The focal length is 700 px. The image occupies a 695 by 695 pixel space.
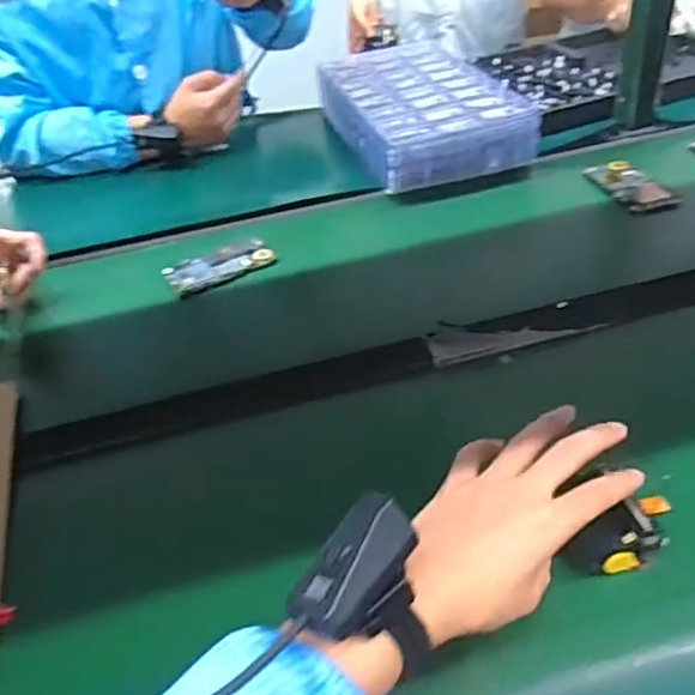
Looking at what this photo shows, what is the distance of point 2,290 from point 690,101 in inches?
41.50

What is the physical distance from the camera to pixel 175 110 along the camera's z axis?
3.275ft

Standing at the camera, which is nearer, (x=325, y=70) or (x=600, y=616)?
(x=600, y=616)

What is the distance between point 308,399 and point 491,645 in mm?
306

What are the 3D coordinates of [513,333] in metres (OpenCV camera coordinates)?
(0.162, -0.013, 0.686)

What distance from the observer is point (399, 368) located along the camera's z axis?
682mm

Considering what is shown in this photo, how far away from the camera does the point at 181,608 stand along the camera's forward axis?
1.690 feet

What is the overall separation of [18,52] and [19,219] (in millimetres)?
241

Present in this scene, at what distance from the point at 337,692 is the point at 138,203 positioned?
0.966m

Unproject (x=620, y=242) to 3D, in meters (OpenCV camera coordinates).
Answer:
(0.400, -0.154, 1.034)

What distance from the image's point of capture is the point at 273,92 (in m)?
1.378

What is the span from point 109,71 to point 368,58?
1.359 ft

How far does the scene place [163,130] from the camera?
104.4 centimetres

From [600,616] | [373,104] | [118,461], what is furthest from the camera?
[373,104]

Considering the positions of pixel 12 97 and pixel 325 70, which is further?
pixel 325 70

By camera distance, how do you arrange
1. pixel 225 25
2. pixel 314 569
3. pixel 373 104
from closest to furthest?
pixel 314 569, pixel 373 104, pixel 225 25

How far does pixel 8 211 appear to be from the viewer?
1097 mm

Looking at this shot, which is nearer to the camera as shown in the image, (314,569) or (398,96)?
(314,569)

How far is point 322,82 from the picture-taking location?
1.131 meters

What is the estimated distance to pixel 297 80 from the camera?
1.396 metres

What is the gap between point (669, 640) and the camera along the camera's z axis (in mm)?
439

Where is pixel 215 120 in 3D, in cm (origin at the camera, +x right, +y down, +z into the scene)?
(-19.2, -33.0, 102.3)

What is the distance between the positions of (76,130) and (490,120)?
58.1cm
